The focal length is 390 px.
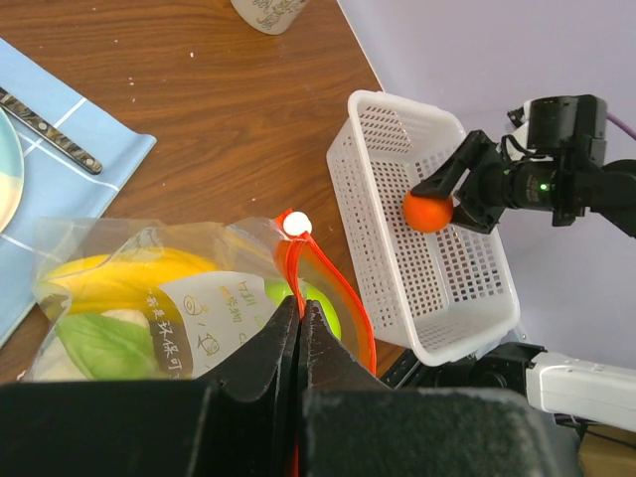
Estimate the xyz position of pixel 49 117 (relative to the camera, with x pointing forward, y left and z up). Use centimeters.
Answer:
(35.3, 25.4, 11.4)

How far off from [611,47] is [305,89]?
0.43 meters

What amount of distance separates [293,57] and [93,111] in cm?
31.4

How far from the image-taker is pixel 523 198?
1.420 ft

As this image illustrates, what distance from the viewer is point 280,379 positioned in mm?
78

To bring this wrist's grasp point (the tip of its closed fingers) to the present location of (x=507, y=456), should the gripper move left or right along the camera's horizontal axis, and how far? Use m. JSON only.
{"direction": "right", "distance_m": 0.023}

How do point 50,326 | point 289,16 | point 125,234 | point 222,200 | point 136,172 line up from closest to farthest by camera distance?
1. point 50,326
2. point 125,234
3. point 136,172
4. point 222,200
5. point 289,16

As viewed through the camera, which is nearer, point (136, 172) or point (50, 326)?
point (50, 326)

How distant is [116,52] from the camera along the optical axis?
0.41m

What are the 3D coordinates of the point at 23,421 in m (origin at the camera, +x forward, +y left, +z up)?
(0.031, 0.025, -0.015)

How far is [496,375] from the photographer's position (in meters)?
0.48

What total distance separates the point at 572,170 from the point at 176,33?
0.48 meters

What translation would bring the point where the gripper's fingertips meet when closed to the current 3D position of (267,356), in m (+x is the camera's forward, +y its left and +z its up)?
(-0.059, 0.005, -0.002)

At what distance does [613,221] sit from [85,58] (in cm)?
54.8

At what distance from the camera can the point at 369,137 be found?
0.58 meters

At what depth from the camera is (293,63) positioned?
0.58 meters

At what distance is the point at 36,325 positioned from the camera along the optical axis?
308 mm

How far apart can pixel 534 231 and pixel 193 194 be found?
58.2 centimetres

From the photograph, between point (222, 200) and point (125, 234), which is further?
point (222, 200)

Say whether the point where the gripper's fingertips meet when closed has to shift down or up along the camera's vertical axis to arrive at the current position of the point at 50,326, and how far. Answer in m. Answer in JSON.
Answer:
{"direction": "down", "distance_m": 0.043}

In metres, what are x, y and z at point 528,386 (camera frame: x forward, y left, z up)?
(0.451, -0.240, -0.170)

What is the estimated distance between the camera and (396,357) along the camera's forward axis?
546mm

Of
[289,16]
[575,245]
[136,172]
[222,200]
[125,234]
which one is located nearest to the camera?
[125,234]

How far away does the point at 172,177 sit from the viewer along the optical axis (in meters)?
0.41

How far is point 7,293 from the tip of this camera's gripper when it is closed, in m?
0.28

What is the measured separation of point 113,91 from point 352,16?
0.51 m

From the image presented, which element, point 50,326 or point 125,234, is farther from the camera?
point 125,234
